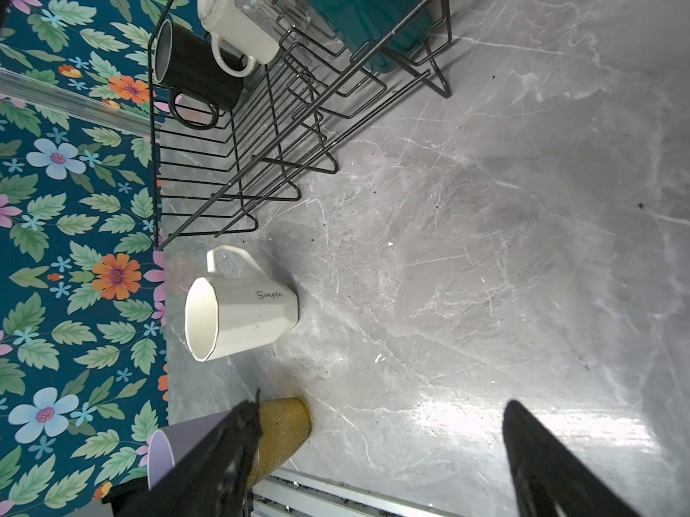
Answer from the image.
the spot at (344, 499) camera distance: 13.2 inches
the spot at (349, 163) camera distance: 13.5 inches
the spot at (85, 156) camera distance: 30.2 inches
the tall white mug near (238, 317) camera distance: 12.7 inches
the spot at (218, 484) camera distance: 3.3 inches
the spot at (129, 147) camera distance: 32.9 inches
